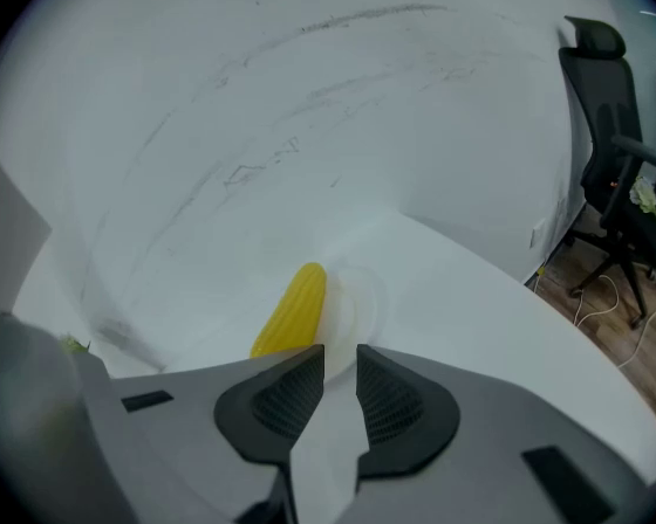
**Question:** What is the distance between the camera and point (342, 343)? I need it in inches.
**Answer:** 7.3 in.

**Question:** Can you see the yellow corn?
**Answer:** Yes.

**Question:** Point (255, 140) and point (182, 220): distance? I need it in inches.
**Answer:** 6.5 in.

